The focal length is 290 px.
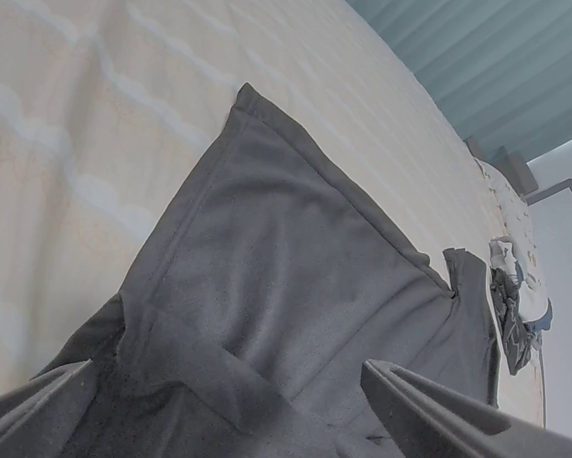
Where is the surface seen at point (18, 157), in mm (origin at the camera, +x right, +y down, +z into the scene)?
(-123, -34, 97)

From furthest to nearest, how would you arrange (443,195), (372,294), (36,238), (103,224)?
(443,195) > (372,294) > (103,224) > (36,238)

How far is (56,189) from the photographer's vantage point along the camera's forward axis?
0.103m

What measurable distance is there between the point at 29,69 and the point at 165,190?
0.366 feet

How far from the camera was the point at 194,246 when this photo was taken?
0.146m

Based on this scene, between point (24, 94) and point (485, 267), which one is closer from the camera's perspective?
point (24, 94)

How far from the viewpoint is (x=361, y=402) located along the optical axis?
18.1 centimetres

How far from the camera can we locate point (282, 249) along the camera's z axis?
18.4cm

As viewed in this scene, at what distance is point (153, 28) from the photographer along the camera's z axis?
0.632 feet

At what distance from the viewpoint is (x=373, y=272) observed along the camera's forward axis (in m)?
0.250

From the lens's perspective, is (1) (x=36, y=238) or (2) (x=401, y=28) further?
(2) (x=401, y=28)

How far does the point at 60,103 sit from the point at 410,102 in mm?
826

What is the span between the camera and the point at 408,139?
545 millimetres

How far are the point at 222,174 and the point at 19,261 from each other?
0.122 meters

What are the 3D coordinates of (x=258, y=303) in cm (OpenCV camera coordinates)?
(-1.4, 4.1, 15.6)

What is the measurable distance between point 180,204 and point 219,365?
87 mm

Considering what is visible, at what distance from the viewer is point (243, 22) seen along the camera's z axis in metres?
0.296

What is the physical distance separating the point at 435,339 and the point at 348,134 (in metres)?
0.257

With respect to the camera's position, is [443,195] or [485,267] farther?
[443,195]

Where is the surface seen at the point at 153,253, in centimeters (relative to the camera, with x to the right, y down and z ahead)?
(-6.4, 1.2, 13.1)

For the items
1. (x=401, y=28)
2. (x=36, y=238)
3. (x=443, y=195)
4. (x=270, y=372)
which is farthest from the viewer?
(x=401, y=28)

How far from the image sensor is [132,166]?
142 mm

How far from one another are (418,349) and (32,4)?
43.4cm
